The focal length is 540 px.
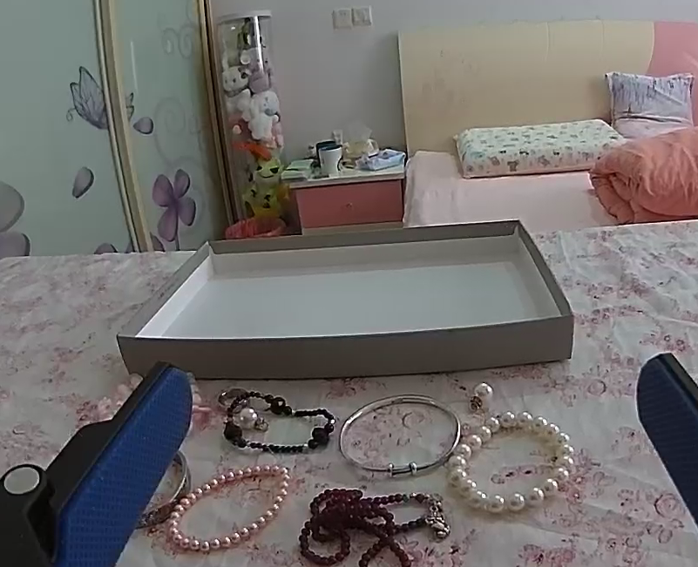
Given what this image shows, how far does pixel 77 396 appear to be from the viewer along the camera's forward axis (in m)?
0.369

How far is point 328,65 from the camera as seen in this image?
7.506ft

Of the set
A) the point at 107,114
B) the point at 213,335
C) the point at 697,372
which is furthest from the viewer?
the point at 107,114

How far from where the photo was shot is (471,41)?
210.2cm

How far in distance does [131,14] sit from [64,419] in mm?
1750

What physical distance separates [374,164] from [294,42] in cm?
69.5

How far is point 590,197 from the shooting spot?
5.053 feet

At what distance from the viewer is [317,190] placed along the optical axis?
85.22 inches

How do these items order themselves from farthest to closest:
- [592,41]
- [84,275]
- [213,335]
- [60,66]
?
[592,41] > [60,66] > [84,275] > [213,335]

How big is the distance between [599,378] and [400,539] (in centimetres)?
17.0

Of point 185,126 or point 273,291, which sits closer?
point 273,291

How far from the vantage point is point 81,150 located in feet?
4.800

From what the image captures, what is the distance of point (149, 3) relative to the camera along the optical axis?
1753mm

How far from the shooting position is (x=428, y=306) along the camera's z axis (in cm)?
44.2

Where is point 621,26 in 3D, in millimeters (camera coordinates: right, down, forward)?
(1200, -1123, 1965)

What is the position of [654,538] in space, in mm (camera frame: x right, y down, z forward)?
(132, 123, 196)

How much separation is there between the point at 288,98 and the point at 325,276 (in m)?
2.048

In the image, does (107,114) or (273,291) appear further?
(107,114)

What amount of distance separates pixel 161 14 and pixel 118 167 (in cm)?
69.5

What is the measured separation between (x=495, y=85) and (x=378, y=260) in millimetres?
1910

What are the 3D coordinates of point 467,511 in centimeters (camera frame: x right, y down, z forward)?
(5.4, 11.4, 24.3)

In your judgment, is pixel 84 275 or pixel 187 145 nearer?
pixel 84 275

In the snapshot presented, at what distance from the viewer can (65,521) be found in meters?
0.067
